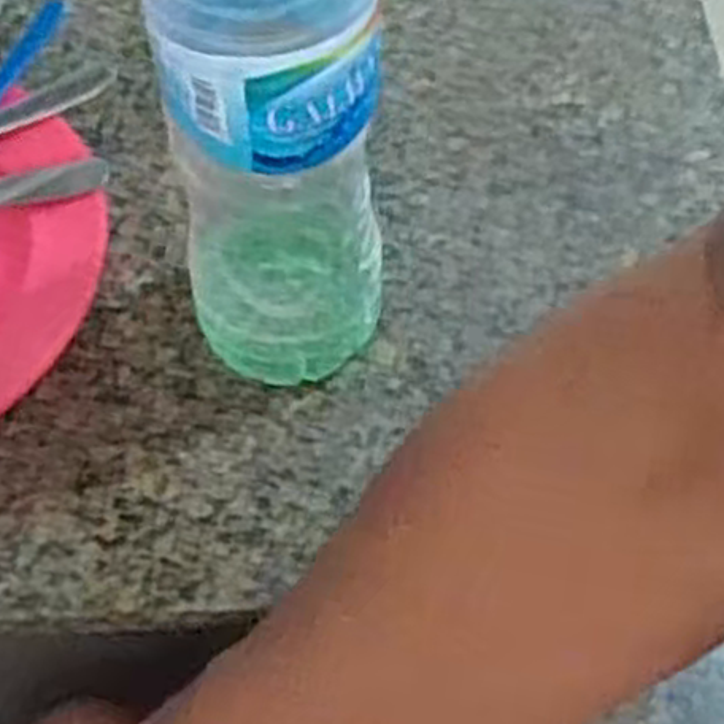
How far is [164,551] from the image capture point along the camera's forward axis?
46.9 centimetres

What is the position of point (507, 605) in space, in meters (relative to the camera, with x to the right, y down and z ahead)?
(0.042, 0.069, 0.359)

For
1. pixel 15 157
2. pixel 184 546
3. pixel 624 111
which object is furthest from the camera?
pixel 624 111

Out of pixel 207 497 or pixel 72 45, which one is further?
pixel 72 45

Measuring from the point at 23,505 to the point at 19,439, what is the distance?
2.9 cm

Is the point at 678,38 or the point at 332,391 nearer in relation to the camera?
the point at 332,391

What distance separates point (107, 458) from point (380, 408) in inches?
4.29

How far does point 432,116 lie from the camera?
58.8cm

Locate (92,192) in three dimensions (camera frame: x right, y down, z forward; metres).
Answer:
(-0.113, -0.071, 0.516)

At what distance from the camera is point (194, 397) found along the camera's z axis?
0.505 metres

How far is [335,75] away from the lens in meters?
0.368

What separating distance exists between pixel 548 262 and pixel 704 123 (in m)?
0.121

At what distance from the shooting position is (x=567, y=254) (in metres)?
0.543

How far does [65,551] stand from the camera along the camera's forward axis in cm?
46.8

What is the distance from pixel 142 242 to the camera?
0.547 m

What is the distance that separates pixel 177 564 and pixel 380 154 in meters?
0.217

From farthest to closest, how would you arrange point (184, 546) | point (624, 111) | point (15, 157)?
1. point (624, 111)
2. point (15, 157)
3. point (184, 546)

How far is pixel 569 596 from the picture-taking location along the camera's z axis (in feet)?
1.128

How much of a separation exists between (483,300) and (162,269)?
0.459ft

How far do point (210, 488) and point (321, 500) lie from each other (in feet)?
0.142

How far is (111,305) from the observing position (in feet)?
1.729

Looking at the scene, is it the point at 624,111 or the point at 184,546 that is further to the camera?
the point at 624,111

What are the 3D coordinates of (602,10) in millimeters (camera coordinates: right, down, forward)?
(126, -184, 629)
